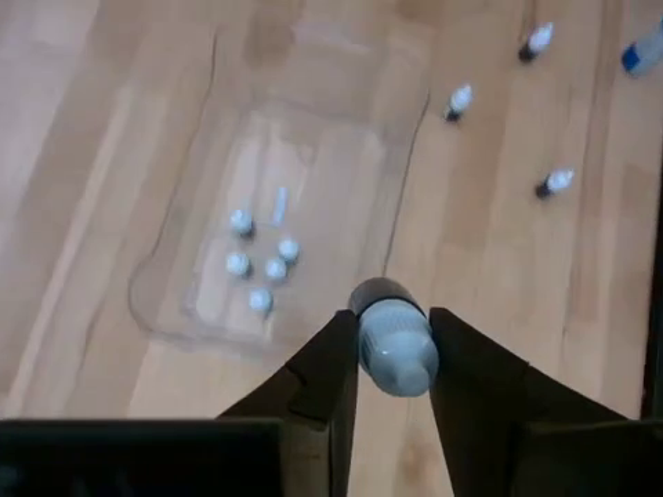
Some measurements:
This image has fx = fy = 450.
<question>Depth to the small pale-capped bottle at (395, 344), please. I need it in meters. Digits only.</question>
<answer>0.096</answer>
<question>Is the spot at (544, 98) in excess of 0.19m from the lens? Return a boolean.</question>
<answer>True</answer>
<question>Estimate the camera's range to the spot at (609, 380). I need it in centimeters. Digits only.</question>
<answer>42.7</answer>
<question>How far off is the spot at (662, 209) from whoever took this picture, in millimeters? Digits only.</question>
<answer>467</answer>
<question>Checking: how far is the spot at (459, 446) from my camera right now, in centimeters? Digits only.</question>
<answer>8.1</answer>
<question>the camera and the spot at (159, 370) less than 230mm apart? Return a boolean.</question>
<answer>False</answer>
